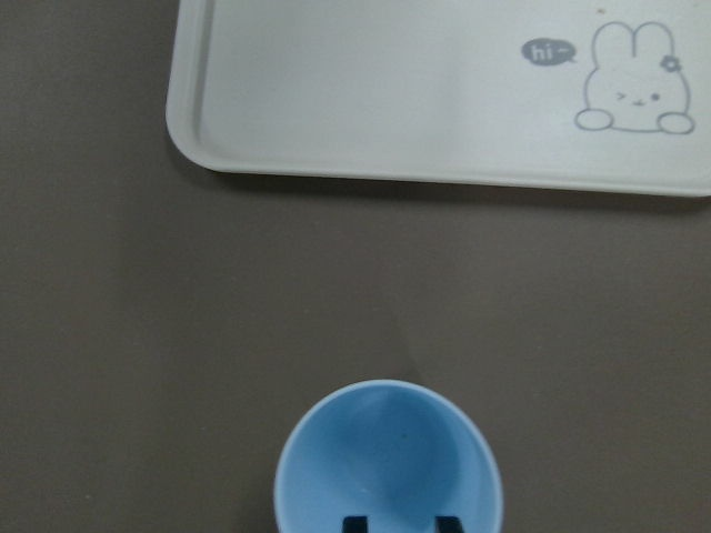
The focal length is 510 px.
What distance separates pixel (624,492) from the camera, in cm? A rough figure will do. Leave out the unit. 24
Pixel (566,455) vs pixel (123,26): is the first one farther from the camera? no
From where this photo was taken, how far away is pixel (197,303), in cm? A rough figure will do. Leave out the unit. 27
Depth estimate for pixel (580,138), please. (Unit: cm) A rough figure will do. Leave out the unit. 27
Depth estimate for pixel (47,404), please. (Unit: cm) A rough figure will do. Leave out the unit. 27
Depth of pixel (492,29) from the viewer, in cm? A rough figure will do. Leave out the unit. 28
